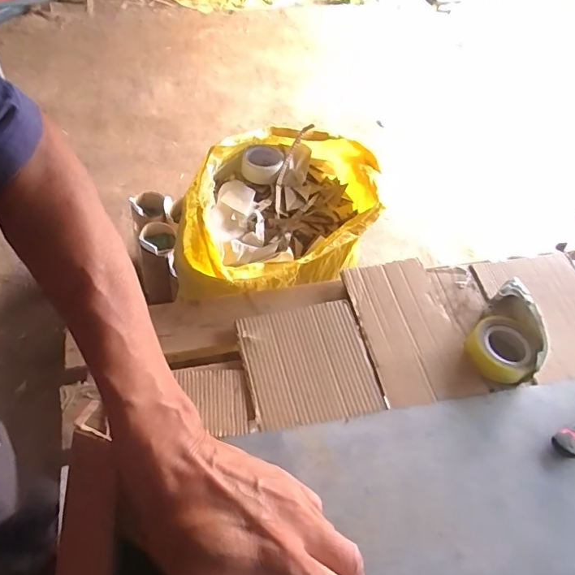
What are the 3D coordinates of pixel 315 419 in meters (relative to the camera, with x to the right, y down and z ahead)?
(0.035, 0.192, 0.705)

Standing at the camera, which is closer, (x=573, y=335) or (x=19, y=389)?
(x=573, y=335)

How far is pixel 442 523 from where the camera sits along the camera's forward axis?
66.5 centimetres

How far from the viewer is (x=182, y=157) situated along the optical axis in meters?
2.042

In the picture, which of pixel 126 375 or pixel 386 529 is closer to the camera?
pixel 126 375

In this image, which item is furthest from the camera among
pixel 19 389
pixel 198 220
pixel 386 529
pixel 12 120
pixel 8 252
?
pixel 8 252

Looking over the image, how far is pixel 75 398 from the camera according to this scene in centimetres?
65.6

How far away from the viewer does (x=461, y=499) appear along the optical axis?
68.5cm

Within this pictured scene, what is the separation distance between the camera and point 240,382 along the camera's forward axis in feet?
2.357

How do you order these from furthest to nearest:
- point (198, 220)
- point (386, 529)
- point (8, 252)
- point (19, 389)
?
point (8, 252)
point (19, 389)
point (198, 220)
point (386, 529)

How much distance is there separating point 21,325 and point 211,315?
1.067 meters

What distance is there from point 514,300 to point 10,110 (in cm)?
77.2

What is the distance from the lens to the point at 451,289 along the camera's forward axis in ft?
2.863

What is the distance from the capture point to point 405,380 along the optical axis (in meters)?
0.757

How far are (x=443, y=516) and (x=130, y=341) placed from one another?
1.831 feet

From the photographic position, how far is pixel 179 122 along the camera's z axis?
2122mm

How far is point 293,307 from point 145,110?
177.3 cm

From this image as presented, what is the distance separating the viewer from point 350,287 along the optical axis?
2.695 ft

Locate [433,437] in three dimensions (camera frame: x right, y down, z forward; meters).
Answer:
(0.204, 0.213, 0.718)

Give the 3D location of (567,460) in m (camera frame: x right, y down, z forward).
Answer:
(0.390, 0.242, 0.734)

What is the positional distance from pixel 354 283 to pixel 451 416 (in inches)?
9.89

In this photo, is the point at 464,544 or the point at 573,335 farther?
the point at 573,335

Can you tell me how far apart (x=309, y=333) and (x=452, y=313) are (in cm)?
26.0
